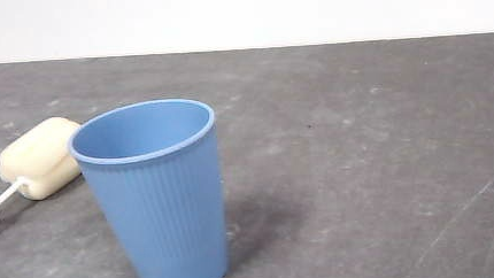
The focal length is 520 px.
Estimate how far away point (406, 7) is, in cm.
69.8
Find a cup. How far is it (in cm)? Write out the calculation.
Location: (146, 156)
Endpoints: (100, 206), (221, 194)
Span in pixels = sqrt((221 - 100)^2 + (206 - 194)^2) = 122 px
True span: about 6.7 cm
Depth = focal length * true span / span in pixels = 520 * 6.7 / 122 = 28.6 cm
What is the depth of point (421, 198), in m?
0.386
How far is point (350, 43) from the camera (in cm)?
73.4
